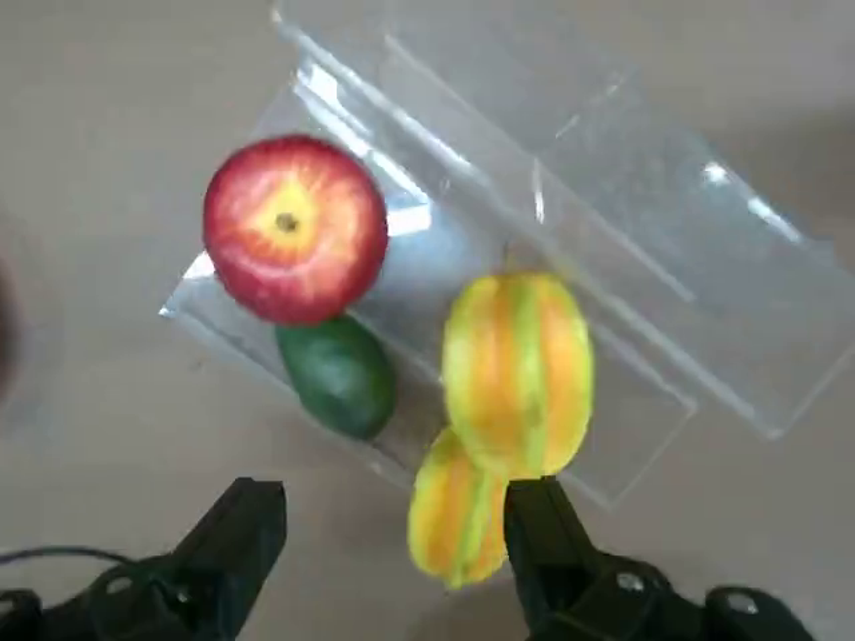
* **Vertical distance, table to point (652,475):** 0.0in
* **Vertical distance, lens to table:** 14.4in
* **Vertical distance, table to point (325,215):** 6.3in
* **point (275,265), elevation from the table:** 6.3in
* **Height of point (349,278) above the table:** 6.0in
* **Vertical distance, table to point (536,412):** 5.8in
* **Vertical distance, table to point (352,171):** 6.0in
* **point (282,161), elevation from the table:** 6.1in
